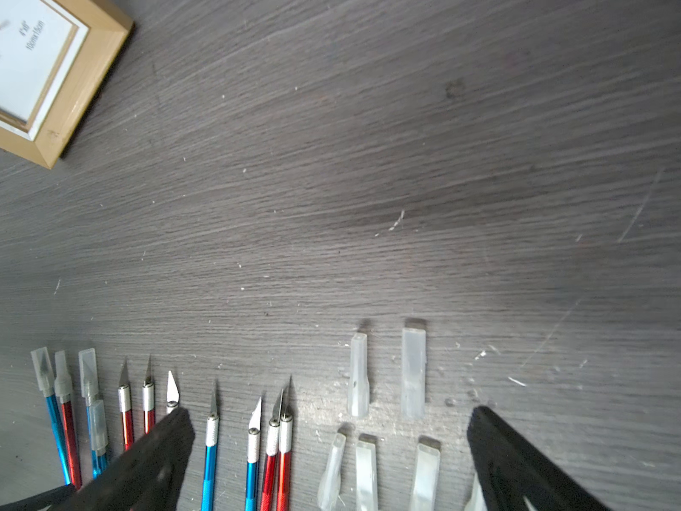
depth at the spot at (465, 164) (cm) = 13
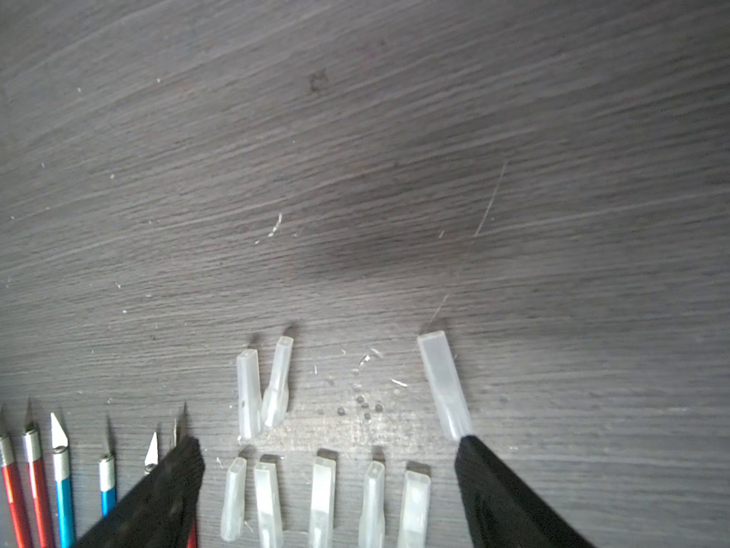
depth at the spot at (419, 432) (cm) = 14
